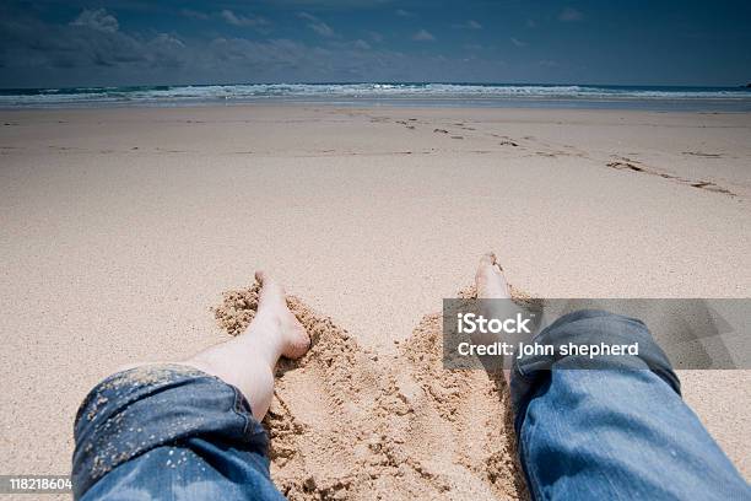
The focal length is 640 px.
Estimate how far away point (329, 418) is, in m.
0.813
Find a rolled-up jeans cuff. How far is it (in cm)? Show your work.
Position in the image: (157, 419)
Opposite edges: (74, 434), (246, 402)
Apparent size = √((246 − 74)² + (434 − 402)²) = 175 px
True size ≈ 17.0 cm
Depth = focal length × true size ÷ apparent size = 640 × 17.0 ÷ 175 = 62.2 cm
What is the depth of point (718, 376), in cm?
87.2
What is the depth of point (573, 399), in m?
0.657
